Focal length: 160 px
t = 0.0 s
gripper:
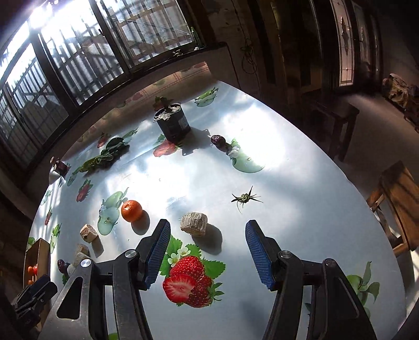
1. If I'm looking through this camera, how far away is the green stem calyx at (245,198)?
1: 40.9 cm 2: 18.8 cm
2
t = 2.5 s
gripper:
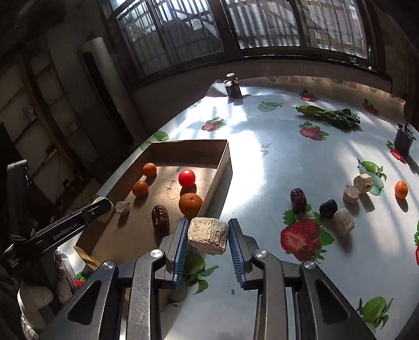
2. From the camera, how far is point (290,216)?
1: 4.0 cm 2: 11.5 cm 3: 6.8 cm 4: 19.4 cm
4
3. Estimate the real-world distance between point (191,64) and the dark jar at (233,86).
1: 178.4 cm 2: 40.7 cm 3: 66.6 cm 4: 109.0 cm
4
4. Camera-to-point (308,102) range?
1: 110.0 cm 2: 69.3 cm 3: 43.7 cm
3
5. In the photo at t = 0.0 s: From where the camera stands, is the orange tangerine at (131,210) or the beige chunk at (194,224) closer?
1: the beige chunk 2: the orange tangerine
1
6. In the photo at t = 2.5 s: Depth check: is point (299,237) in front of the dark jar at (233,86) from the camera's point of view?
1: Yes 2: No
1
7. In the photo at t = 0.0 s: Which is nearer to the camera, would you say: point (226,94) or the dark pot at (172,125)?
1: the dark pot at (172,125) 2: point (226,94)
1
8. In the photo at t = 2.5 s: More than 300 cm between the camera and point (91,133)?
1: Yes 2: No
2
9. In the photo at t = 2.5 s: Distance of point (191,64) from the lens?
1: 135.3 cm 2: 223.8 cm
1
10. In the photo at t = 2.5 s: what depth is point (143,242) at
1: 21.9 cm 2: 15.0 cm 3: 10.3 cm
1
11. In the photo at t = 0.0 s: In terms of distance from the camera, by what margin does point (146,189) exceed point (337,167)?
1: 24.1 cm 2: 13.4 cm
2
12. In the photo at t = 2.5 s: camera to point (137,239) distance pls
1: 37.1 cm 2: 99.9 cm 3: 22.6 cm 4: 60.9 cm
3
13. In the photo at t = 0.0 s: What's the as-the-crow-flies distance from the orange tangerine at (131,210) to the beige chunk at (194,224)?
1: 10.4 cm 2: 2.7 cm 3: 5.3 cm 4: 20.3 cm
1
